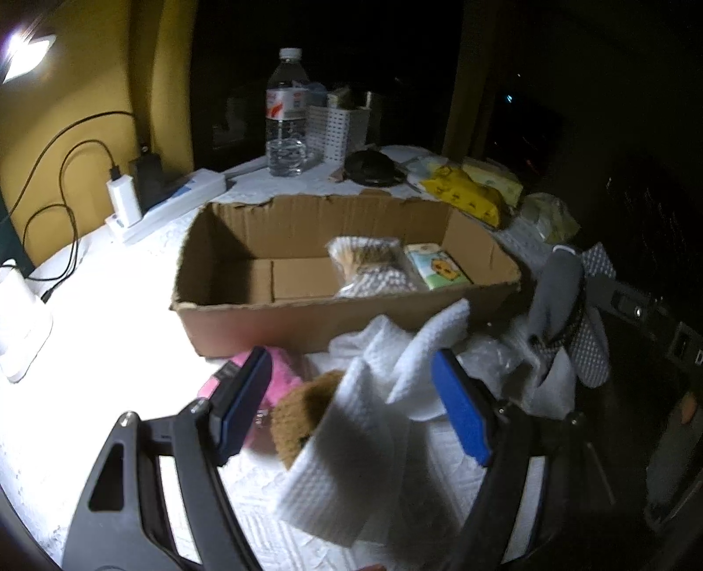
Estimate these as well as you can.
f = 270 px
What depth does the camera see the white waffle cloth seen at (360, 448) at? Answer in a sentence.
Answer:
The z-distance from the camera to the white waffle cloth seen at (360, 448) is 0.122m.
